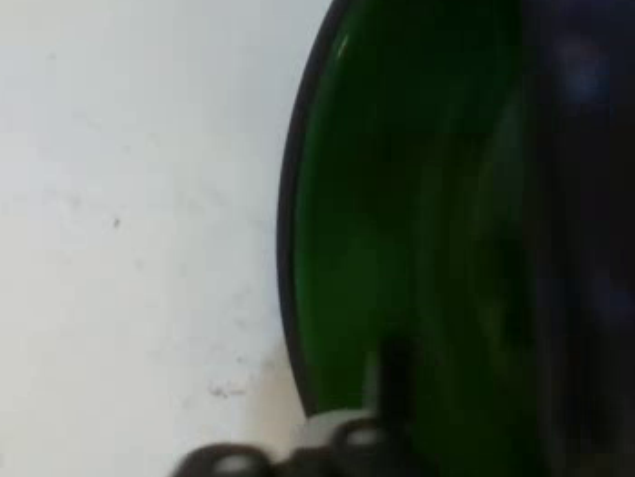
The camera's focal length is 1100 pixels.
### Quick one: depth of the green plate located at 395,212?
25.5 centimetres.

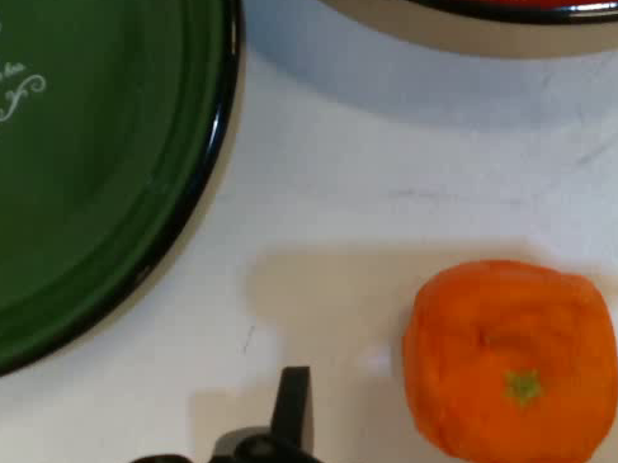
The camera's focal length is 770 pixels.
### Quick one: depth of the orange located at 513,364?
19.6 centimetres.

